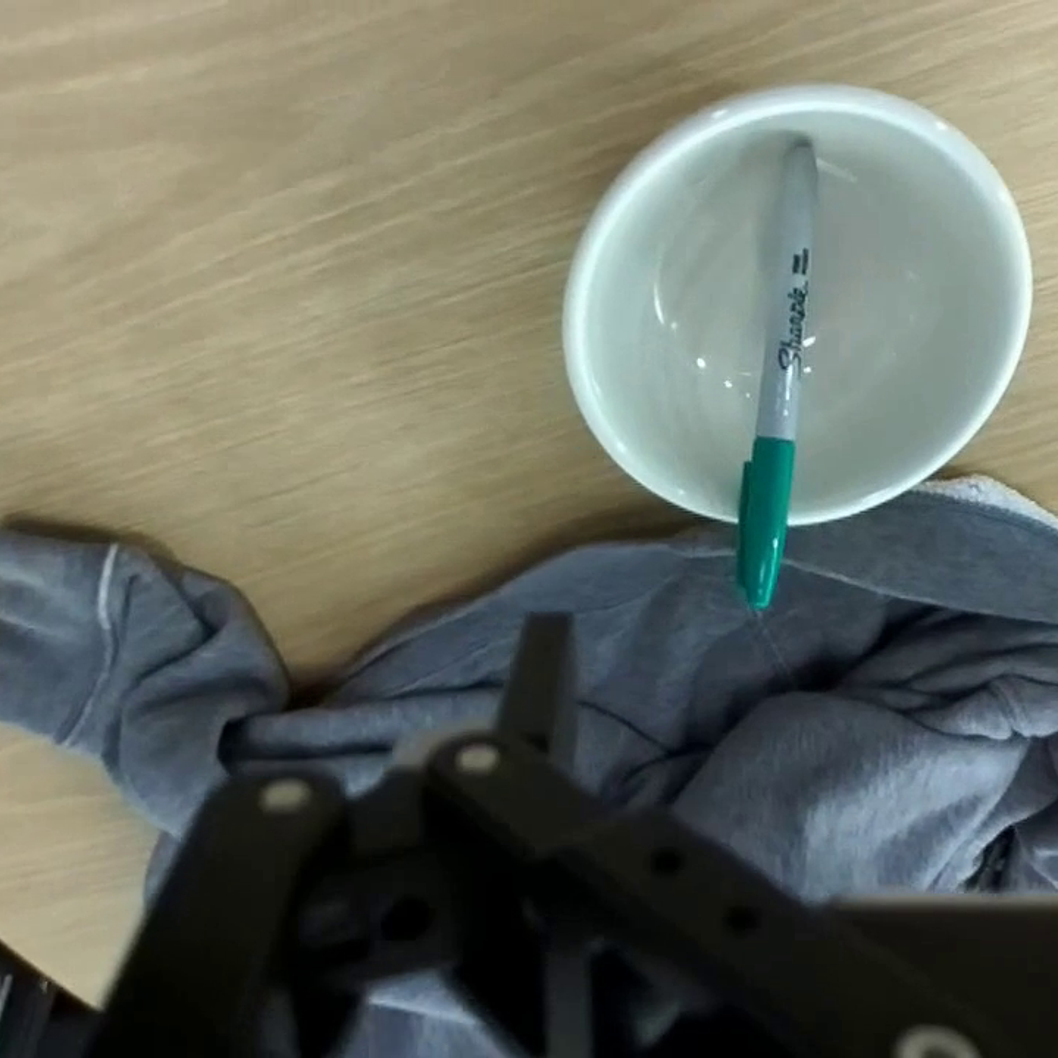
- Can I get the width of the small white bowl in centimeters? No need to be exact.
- 13 cm.
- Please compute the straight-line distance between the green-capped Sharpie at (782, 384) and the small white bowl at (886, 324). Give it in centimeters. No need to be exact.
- 5 cm.
